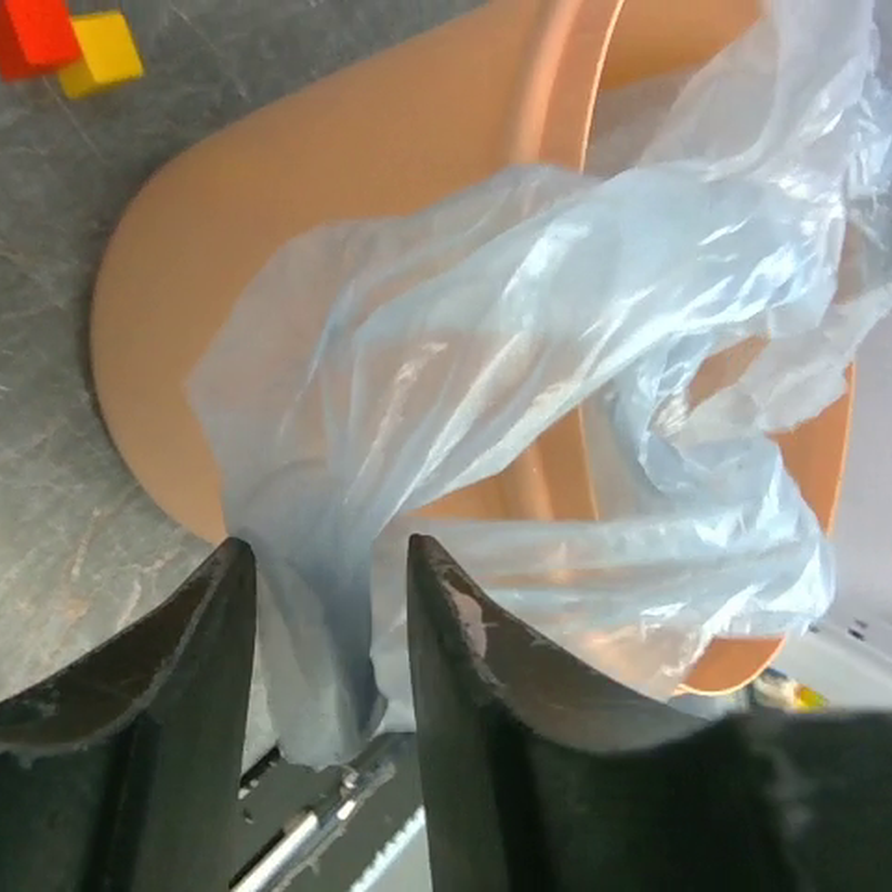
Query: Which vertical rule-of-thirds line is the yellow block located at [108, 65] farther from: right or left?
A) right B) left
Result: A) right
Query: Is the yellow block located at [108, 65] most distant from the left or right edge of the photo?
A) left B) right
Result: B) right
